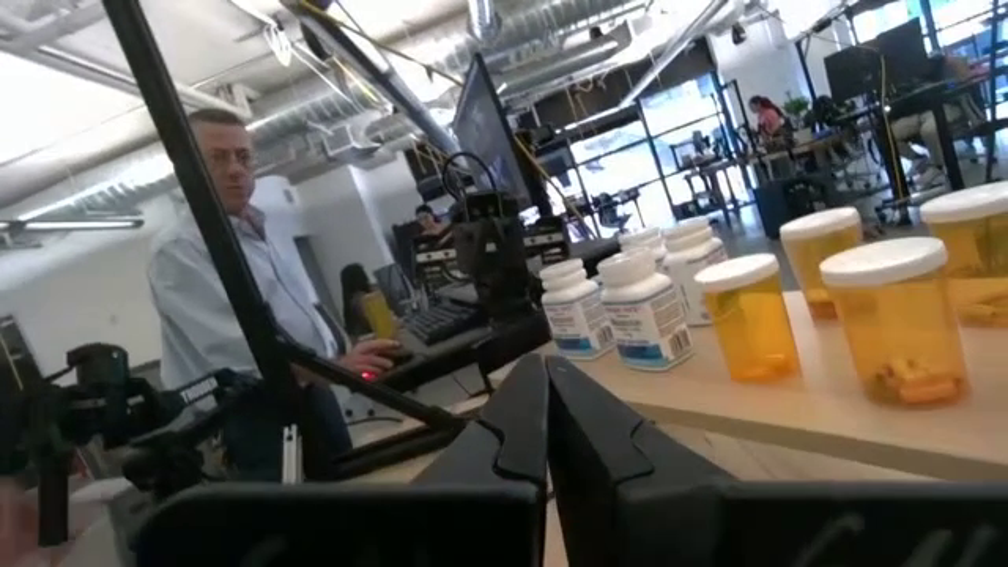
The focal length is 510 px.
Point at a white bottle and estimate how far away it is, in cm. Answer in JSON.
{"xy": [641, 301], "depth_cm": 35.5}
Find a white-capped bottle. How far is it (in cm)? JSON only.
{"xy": [572, 298], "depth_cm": 42.8}
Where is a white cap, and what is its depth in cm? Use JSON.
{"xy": [884, 262], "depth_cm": 21.0}
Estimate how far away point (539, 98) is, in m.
4.560
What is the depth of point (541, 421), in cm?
7.4
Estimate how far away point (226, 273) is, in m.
0.641
